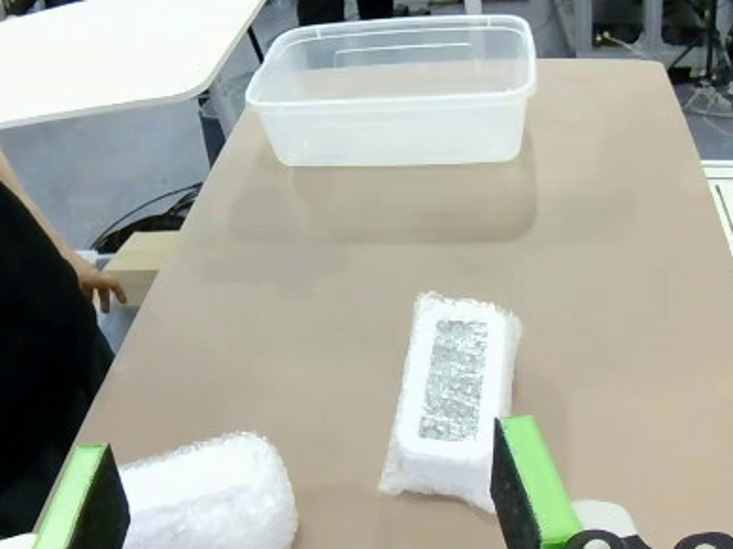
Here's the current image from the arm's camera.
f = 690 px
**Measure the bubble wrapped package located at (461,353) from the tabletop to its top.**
2 inches

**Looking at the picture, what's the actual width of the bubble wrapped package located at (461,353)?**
3 inches

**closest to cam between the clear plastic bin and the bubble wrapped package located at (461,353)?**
the bubble wrapped package

